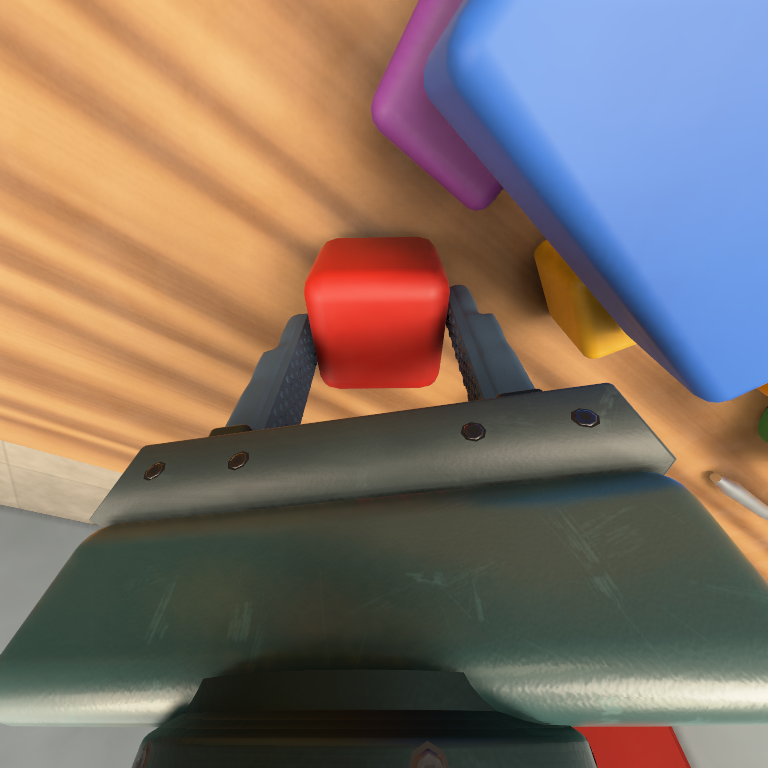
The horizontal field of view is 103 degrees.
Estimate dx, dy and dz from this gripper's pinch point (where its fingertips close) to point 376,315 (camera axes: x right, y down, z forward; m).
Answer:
(0.000, 0.005, -0.029)

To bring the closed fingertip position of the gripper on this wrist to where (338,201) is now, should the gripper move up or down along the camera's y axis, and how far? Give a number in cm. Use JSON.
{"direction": "up", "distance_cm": 5.6}

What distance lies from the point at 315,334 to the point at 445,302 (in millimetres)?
56

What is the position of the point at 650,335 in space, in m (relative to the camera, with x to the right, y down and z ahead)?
(0.075, -0.014, 0.085)

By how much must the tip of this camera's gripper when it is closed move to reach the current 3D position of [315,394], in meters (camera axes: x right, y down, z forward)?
(-0.050, 0.040, 0.082)

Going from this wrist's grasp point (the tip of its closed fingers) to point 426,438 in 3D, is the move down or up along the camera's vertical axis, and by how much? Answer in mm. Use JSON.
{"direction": "down", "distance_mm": 43}

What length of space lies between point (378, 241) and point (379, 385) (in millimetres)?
68

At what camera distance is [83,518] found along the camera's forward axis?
207.3 centimetres

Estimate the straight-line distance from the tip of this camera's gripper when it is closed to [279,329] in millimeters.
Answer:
78

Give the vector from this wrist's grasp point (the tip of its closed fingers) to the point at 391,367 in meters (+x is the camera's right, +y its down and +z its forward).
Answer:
(0.006, 0.025, -0.011)

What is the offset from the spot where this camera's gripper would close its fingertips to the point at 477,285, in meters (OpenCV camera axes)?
(0.056, -0.024, 0.025)

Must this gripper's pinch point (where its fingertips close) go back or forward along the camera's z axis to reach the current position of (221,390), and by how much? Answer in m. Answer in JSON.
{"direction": "forward", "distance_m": 0.080}

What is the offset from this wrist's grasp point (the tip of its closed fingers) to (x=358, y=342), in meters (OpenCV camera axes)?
(-0.008, 0.015, -0.020)

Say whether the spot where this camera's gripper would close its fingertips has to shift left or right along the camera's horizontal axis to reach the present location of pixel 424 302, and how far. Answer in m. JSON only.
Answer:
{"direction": "right", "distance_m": 0.018}

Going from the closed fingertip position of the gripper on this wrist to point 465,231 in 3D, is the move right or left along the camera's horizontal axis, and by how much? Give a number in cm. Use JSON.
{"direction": "right", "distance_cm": 4.4}

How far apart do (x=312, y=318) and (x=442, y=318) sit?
0.175 feet

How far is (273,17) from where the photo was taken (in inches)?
4.29

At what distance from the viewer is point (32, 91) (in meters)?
0.122

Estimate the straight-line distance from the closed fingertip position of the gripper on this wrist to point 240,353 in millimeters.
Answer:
111

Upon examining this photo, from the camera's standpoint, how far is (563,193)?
0.060 meters
